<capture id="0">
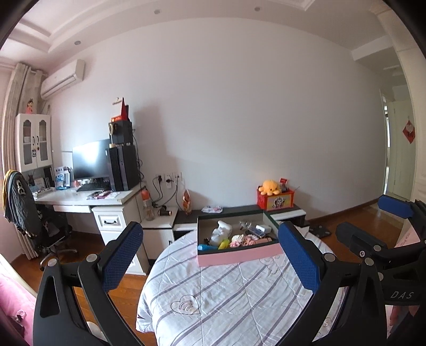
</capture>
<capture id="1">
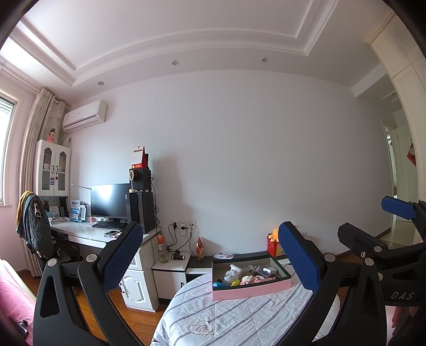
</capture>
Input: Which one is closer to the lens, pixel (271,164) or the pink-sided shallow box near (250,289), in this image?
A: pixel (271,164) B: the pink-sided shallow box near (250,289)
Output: B
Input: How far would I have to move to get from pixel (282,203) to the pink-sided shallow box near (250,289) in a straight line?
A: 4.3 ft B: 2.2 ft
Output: A
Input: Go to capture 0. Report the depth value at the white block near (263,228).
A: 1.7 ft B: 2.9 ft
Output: A
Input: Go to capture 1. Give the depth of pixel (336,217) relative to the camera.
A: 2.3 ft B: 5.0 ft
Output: B
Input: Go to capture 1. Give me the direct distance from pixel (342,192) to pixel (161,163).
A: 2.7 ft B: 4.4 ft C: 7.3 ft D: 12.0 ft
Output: C
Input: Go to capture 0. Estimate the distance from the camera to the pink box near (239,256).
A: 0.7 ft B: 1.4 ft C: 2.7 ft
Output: B
